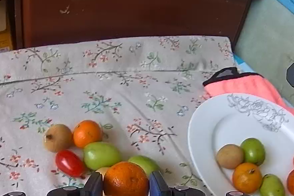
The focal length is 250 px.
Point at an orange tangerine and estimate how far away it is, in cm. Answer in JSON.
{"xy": [125, 190], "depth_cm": 13.8}
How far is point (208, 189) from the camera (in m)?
0.221
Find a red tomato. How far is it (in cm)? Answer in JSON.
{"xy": [69, 163], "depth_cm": 22.0}
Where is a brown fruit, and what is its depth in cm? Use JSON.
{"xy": [57, 137], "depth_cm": 23.3}
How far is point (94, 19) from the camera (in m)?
0.370
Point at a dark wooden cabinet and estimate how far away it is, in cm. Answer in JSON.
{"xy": [127, 7], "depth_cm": 37.3}
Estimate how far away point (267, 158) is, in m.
0.267
